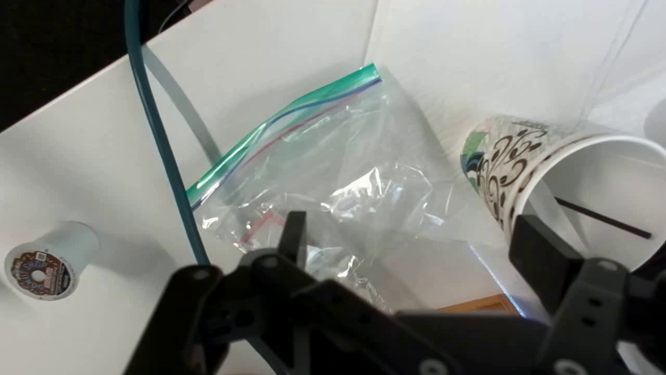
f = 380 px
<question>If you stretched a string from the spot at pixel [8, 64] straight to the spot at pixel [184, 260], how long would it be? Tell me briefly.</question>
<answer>Roughly 116.7 centimetres in a straight line.</answer>
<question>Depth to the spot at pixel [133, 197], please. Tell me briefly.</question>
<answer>The depth is 30.7 centimetres.</answer>
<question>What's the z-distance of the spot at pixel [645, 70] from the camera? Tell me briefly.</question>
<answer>The spot at pixel [645, 70] sits about 28.9 centimetres away.</answer>
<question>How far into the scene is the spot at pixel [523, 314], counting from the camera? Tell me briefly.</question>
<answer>About 36.4 centimetres from the camera.</answer>
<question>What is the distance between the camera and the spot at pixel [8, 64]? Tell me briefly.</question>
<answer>It's 107.9 centimetres away.</answer>
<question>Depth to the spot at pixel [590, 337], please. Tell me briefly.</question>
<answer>Estimated at 8.0 centimetres.</answer>
